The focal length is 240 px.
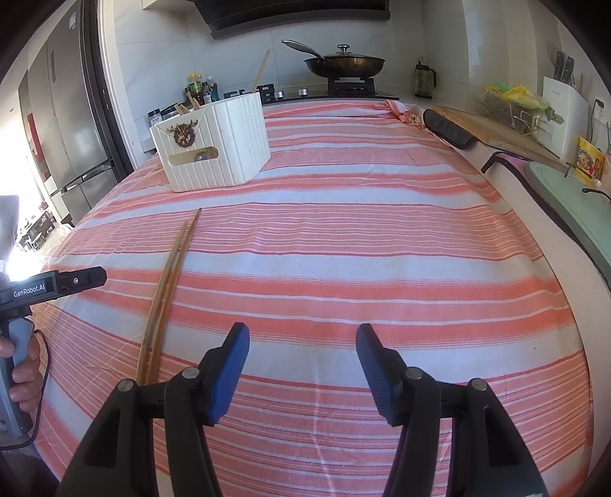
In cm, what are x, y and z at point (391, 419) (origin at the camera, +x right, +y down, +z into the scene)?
(3.0, 5.3, 6.3)

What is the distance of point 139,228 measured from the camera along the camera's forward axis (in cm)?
27.6

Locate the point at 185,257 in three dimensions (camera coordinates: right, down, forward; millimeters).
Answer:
(-116, -6, 213)

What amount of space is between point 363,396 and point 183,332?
0.430 ft

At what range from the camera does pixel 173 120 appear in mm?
244

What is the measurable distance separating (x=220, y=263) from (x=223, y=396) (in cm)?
14.5

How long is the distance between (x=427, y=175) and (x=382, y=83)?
103.1 cm

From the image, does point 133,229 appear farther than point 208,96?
No

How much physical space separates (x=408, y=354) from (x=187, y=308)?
164 millimetres

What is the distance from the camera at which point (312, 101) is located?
62.6cm

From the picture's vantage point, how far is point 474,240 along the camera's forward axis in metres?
0.182

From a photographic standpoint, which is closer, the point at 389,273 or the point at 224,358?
the point at 224,358

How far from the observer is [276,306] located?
0.537ft

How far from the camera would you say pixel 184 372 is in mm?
72

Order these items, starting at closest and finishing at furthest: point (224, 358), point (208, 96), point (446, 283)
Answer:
1. point (224, 358)
2. point (446, 283)
3. point (208, 96)

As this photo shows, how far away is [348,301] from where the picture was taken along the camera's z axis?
0.526 feet

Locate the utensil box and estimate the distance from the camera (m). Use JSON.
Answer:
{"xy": [217, 152], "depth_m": 0.278}

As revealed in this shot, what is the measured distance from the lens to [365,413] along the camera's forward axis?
4.13 inches
